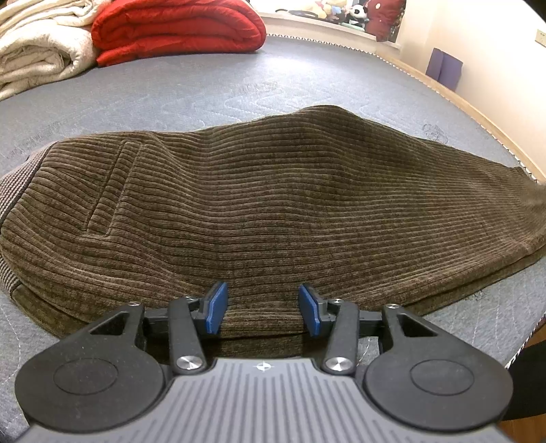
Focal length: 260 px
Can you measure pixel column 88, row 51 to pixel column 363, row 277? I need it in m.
0.964 m
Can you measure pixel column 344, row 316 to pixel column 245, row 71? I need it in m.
0.637 m
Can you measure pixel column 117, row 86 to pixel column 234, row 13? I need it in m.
0.440 m
